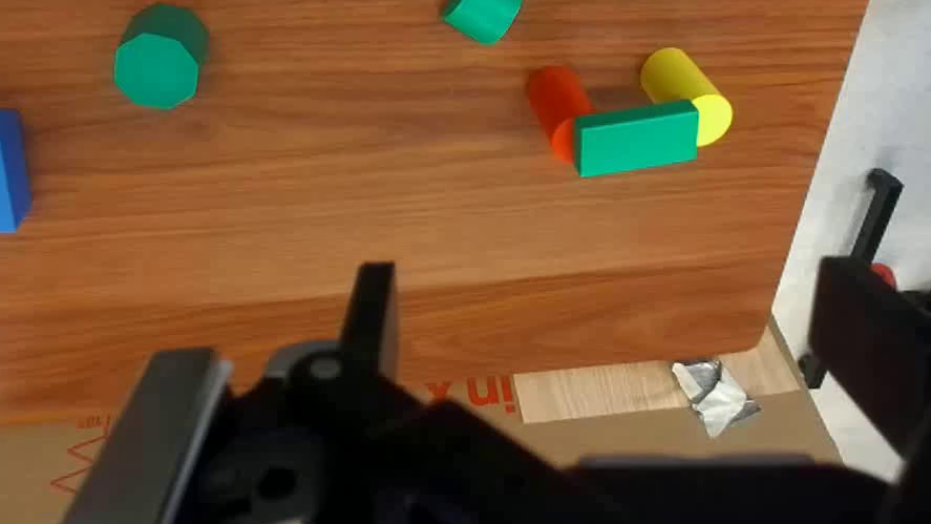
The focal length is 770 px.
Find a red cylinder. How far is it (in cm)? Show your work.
Pixel: (558, 97)
Endpoints: (538, 123), (588, 97)
Apparent span = sqrt((588 - 538)**2 + (123 - 97)**2) = 56 px
Physical span ~ 3.0 cm
Depth = focal length * physical span / apparent span = 770 * 3.0 / 56 = 41.2 cm
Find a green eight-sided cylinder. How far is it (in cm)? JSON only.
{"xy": [156, 69], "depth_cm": 36.3}
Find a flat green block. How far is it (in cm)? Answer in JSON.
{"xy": [636, 139], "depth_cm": 38.8}
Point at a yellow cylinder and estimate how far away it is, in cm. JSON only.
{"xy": [681, 76], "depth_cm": 42.7}
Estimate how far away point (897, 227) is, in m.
1.624
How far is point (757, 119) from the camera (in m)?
0.486
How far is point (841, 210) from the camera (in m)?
1.575
